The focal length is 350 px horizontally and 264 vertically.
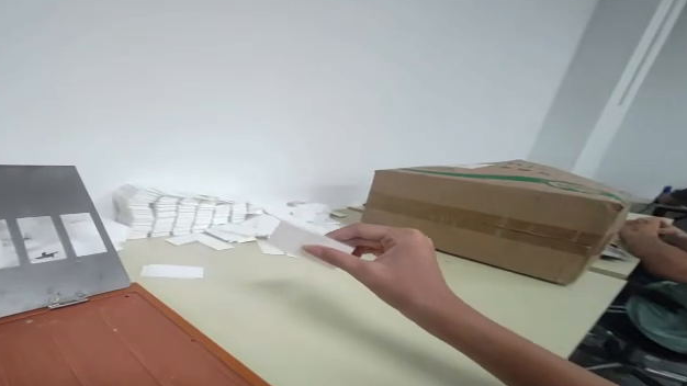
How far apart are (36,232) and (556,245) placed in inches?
32.29

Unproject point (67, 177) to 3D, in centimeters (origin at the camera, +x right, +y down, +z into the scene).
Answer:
(-34.5, -3.1, 36.2)

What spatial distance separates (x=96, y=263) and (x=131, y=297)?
0.065m

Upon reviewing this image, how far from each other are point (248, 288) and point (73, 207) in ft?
0.845

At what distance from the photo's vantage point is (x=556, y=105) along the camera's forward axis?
7.195 feet

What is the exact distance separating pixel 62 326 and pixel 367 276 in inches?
10.85

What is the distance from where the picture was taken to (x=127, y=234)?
499mm

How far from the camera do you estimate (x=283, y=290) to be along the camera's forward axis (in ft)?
1.407

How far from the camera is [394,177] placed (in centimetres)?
79.5

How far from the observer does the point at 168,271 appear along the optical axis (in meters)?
0.415

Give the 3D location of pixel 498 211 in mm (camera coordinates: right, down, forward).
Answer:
(250, 46, 720)

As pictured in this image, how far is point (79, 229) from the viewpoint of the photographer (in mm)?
432

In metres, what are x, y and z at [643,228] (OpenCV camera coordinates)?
(0.740, 0.132, 1.215)

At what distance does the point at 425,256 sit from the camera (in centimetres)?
31.8

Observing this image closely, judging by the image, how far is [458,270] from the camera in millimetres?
775

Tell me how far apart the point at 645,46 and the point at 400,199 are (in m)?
1.913

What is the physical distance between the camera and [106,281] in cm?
31.1
